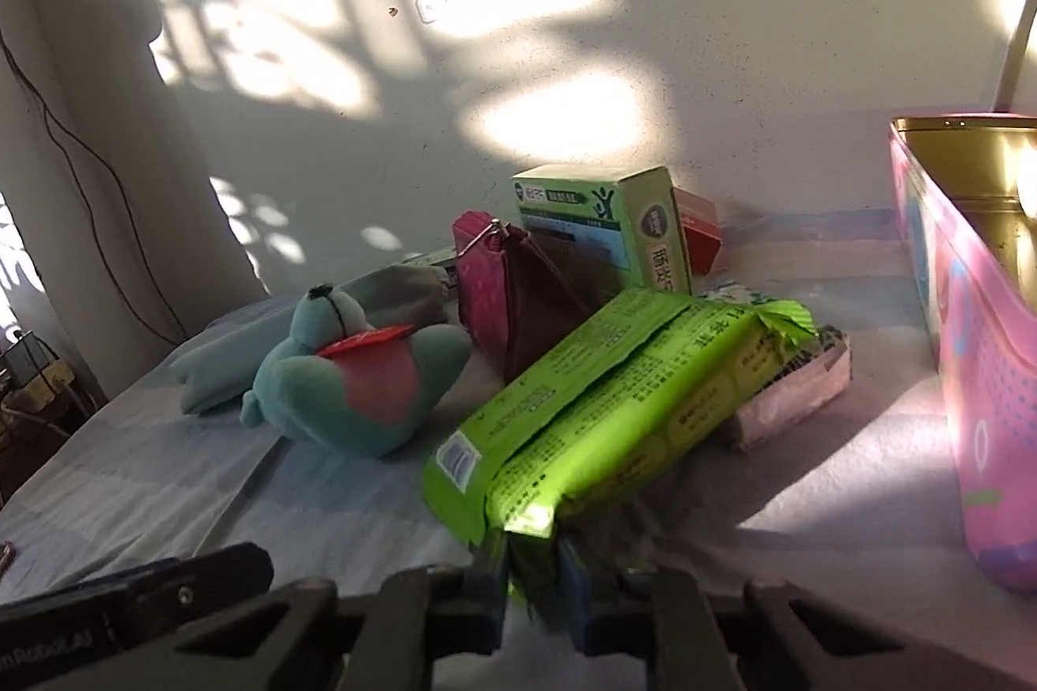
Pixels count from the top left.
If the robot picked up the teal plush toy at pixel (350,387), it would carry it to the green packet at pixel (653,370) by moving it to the right in the frame.
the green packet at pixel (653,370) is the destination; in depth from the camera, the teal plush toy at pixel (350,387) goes closer
